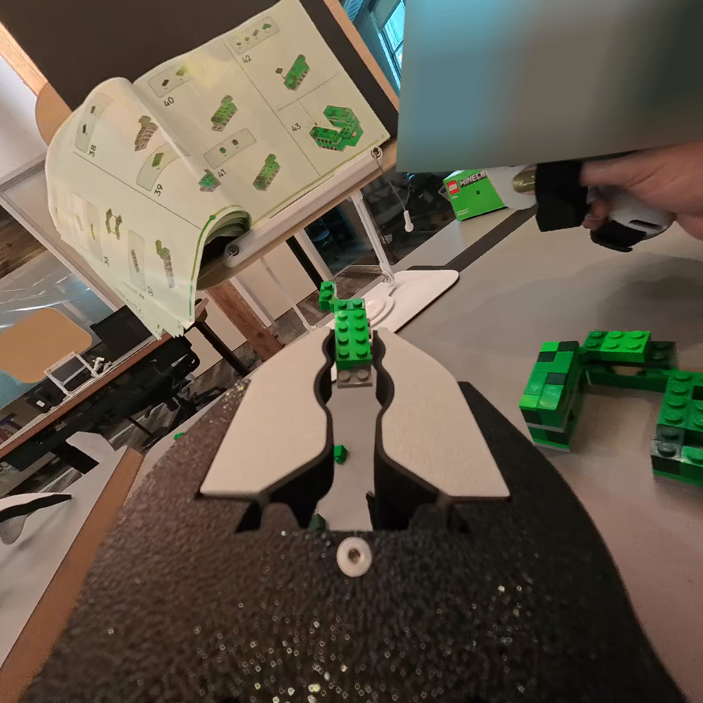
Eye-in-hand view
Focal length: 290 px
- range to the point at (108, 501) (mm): 359
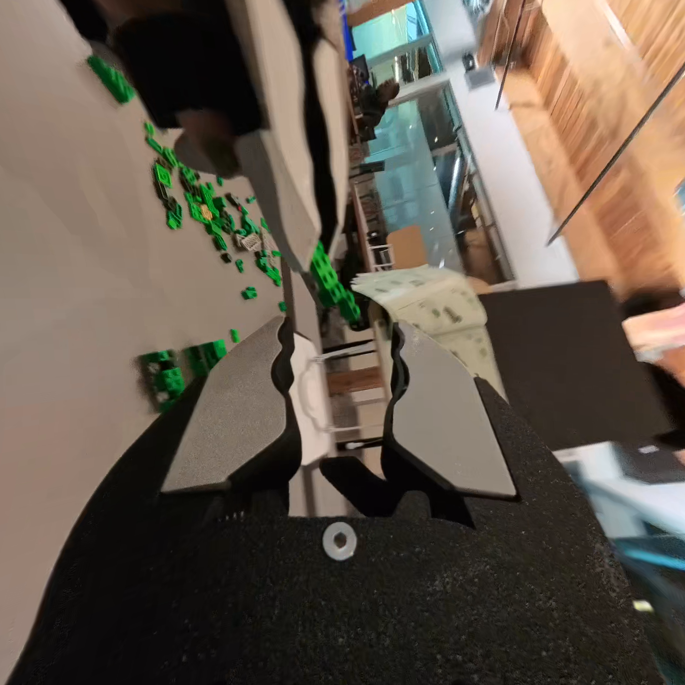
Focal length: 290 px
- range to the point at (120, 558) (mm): 50
